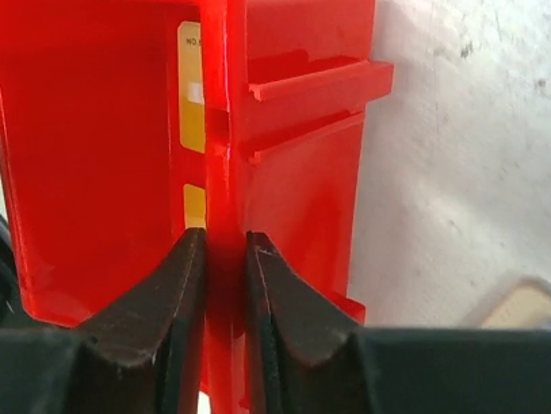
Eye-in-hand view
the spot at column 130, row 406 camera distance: 48 millimeters
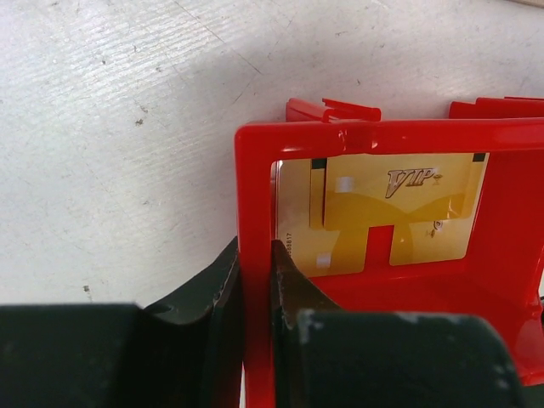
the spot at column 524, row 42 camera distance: 173 millimeters
